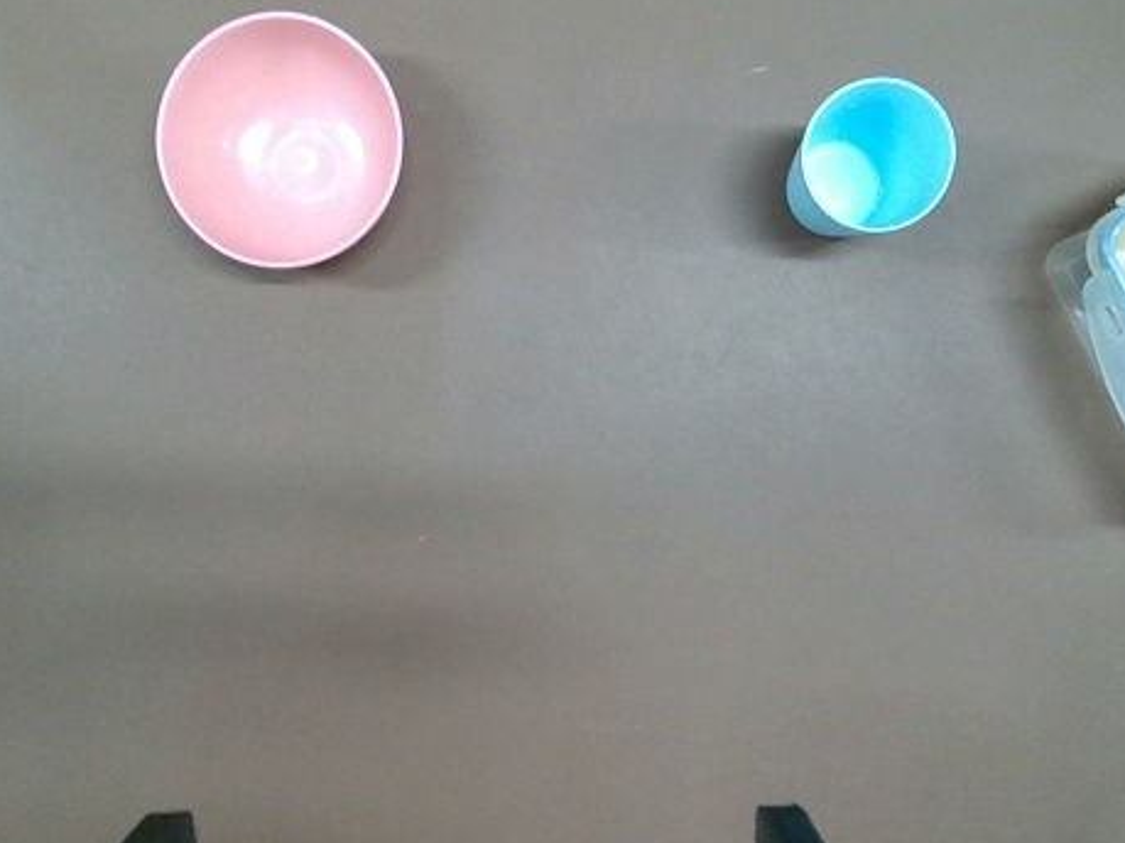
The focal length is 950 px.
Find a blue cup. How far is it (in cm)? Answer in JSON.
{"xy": [878, 158], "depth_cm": 53.0}
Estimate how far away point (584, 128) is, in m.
0.545
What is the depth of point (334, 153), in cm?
54.0
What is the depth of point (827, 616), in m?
0.568
